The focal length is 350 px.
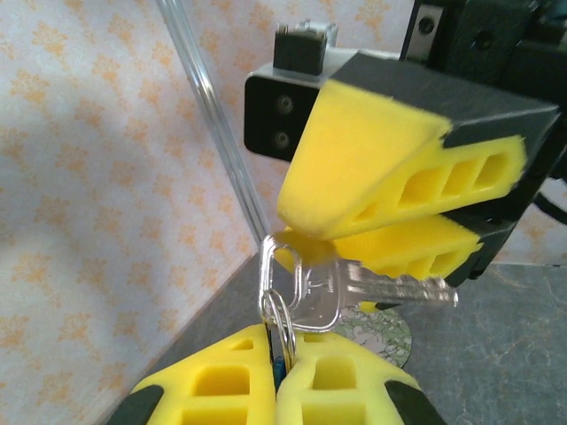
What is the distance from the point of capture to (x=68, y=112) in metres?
0.594

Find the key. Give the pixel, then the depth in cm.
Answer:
(376, 287), 9.5 cm

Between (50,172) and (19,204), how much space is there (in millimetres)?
70

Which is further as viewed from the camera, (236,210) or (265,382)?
(236,210)

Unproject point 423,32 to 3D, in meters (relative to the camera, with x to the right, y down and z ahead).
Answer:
(0.052, -0.065, 0.124)

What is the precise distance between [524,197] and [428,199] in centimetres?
5.2

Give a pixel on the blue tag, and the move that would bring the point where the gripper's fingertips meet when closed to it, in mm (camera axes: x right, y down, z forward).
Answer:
[281,365], offset (-1, -4, -23)

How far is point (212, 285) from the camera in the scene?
0.850 metres

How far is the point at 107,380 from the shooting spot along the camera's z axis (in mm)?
630

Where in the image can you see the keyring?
(276, 312)

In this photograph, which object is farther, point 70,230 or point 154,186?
point 154,186

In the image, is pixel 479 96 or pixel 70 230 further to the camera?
pixel 70 230

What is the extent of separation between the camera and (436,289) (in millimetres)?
109

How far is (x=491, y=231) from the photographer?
111mm

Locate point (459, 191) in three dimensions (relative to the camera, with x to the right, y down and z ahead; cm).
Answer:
(4.5, -0.5, 8.6)

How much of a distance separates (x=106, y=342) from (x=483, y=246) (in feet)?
2.245

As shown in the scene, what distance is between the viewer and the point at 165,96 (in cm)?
75.4

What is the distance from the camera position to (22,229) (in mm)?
535

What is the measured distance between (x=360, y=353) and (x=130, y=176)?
69.5cm

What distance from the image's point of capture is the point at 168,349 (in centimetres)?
71.1
